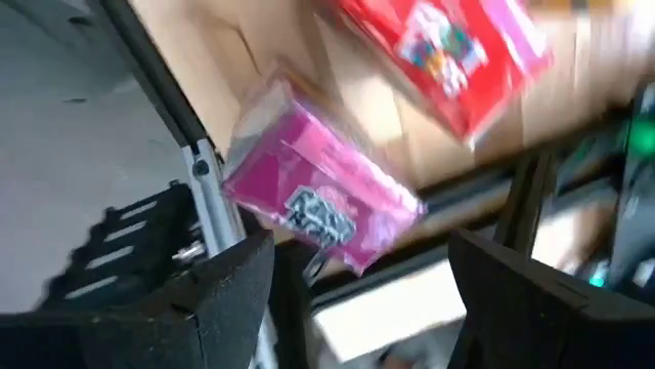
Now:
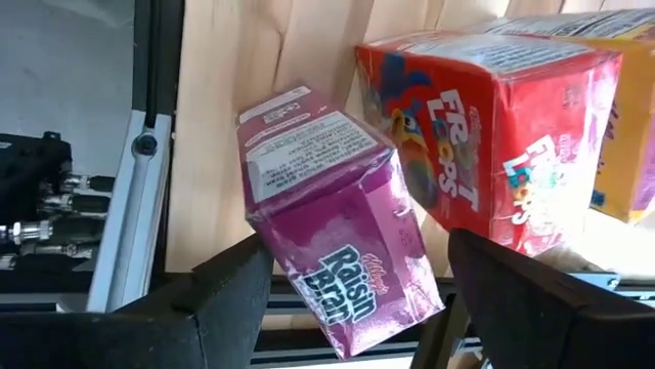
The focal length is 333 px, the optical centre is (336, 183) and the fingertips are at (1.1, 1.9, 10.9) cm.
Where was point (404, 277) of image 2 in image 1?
[366, 195]
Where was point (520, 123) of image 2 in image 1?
[387, 11]
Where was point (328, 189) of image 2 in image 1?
[265, 153]
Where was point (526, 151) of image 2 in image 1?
[407, 25]
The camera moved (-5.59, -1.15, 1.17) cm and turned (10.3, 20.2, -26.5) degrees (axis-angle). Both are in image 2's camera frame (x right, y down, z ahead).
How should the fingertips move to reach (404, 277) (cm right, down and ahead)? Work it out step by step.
In image 1: (366, 195)
Lens distortion: small
With the camera's turn undone = (366, 195) rotated by (-10.3, -20.2, 26.5) degrees = (226, 241)
Parallax in x = 226 − 404 = -178 px
Pixels from centre = 226 − 336 = -110 px
Depth = (focal length × move right − pixels from centre × move ahead) ÷ parallax = (333 × (-5.59) − (-110) × 1.17) ÷ (-178) = (-1861.47 − (-128.7)) ÷ (-178) = -1732.77 ÷ (-178) = 9.7 cm
Right of the camera = (x − centre x) × depth ÷ focal length = (404 − 336) × 9.7 ÷ 333 = 2.0 cm
Down from the camera = (y − centre y) × depth ÷ focal length = (277 − 183) × 9.7 ÷ 333 = 2.7 cm
Offset = (right, down, depth) − fingertips = (2.0, 2.7, 9.7) − (1.1, 1.9, 10.9) = (0.9, 0.8, -1.2) cm
Would closing now pinch that exact spot? yes
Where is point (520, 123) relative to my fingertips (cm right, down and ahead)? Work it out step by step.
In image 1: (387, 11)
Lens distortion: small
With the camera's turn undone = (387, 11) rotated by (-10.3, -20.2, 26.5) degrees = (325, 94)
Parallax in x = 325 − 520 = -195 px
Pixels from centre = 325 − 336 = -11 px
Depth = (focal length × move right − pixels from centre × move ahead) ÷ parallax = (333 × (-5.59) − (-11) × 1.17) ÷ (-195) = (-1861.47 − (-12.87)) ÷ (-195) = -1848.6 ÷ (-195) = 9.5 cm
Right of the camera = (x − centre x) × depth ÷ focal length = (520 − 336) × 9.5 ÷ 333 = 5.2 cm
Down from the camera = (y − centre y) × depth ÷ focal length = (123 − 183) × 9.5 ÷ 333 = -1.7 cm
Offset = (right, down, depth) − fingertips = (5.2, -1.7, 9.5) − (1.1, 1.9, 10.9) = (4.1, -3.6, -1.4) cm
Would closing now pinch that exact spot? no
